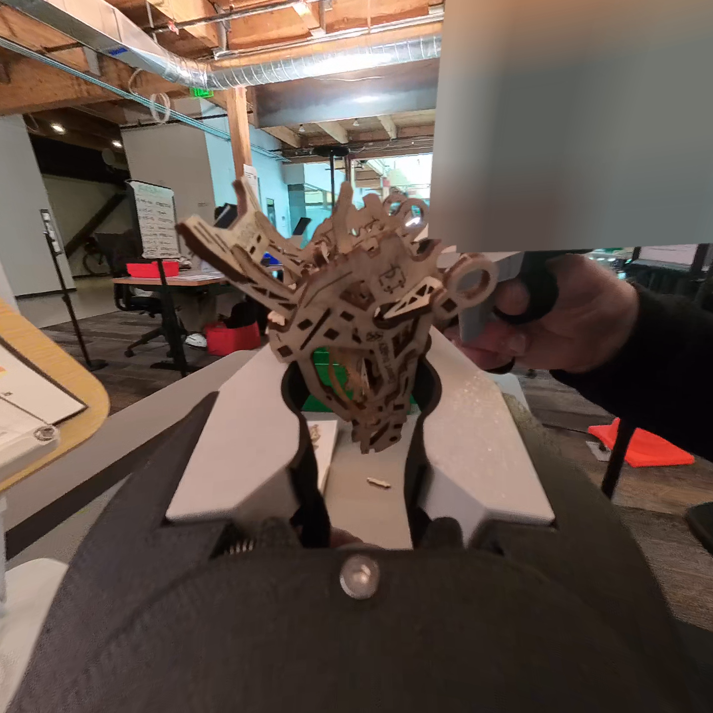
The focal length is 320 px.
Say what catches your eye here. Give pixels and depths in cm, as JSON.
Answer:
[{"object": "wooden model", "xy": [344, 301], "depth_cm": 8.8}]

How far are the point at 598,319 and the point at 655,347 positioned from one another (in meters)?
0.055

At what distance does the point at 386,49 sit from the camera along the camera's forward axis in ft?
10.153

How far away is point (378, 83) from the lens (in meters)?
3.684

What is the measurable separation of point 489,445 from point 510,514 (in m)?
0.016

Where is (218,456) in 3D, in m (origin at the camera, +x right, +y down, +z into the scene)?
(-0.031, 0.022, 0.073)

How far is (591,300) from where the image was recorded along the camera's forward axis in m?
0.204

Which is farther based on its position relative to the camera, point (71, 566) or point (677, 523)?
point (677, 523)

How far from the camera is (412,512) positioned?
0.372m

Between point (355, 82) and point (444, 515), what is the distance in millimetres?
4917

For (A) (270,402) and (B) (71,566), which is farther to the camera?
(A) (270,402)

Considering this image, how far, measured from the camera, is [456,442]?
0.248 feet

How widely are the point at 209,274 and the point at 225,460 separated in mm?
2885

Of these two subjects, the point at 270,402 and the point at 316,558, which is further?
the point at 270,402

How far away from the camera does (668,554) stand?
3.479 feet

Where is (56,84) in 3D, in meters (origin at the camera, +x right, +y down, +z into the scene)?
(-4.182, -3.801, 4.544)

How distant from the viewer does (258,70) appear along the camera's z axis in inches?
136.59

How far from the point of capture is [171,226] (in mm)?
1619
